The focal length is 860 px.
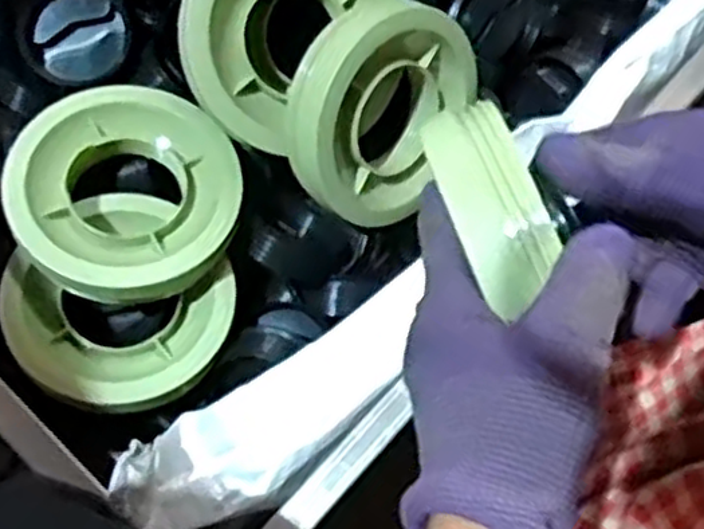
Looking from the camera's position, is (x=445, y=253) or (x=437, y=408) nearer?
(x=437, y=408)

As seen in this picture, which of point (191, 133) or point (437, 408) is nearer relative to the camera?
point (437, 408)

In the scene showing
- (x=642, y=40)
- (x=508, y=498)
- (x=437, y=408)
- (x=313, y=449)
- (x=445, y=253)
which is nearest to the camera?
(x=508, y=498)

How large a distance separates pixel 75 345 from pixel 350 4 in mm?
262

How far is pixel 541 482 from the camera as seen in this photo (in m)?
0.26

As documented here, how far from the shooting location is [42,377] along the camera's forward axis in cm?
49.2

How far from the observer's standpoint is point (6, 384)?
51.2cm

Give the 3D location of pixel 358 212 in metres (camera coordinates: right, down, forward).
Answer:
(0.004, -0.032, 0.529)

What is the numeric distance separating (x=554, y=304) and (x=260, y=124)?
274mm

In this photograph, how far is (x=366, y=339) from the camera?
1.664 feet

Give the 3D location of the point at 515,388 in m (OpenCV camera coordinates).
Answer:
(0.052, 0.039, 0.272)

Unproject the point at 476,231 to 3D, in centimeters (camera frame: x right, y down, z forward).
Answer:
(4.6, -1.2, 31.6)

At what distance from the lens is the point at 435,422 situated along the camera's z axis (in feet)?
0.95

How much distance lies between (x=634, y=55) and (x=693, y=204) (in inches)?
10.57

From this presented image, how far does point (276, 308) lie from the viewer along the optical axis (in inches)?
21.95

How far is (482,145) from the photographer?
327mm

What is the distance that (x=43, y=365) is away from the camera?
49.6 cm

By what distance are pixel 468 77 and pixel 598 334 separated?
11.56 inches

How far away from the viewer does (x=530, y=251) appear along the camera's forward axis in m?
0.31

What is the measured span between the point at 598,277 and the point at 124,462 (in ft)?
0.90

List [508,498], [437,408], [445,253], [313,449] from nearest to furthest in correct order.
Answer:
1. [508,498]
2. [437,408]
3. [445,253]
4. [313,449]

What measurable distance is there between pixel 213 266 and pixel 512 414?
0.31m
